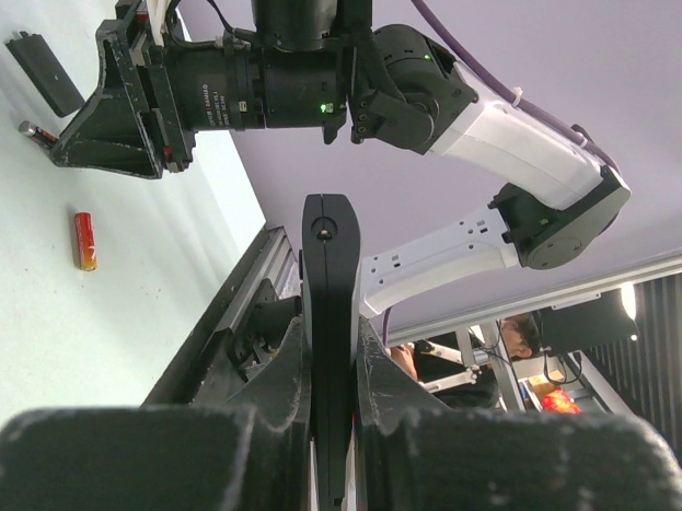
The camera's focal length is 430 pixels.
Measure the point at x=619, y=386 to the point at x=665, y=30, straight line. I need it in cm. 458.1
Less than 40 cm between the lens and the point at x=208, y=183? Return a boolean. false
From this vantage point, how far off is the point at x=388, y=257 in cm? 50.8
Estimate the camera's range to the point at x=665, y=30. I need it in cm. 68.2
What's the length of the vector from the point at x=219, y=205 to the point at x=208, y=183 in cm? 3.3
What's the as-the-crow-flies distance from the point at x=2, y=404 to the point at x=388, y=257 in cm? 37.6
Tell me the distance from the camera to the point at x=2, y=404. I need it in cm. 22.6
For the point at x=441, y=260 and the point at x=619, y=386, whose distance to the camera is larger? point at x=619, y=386
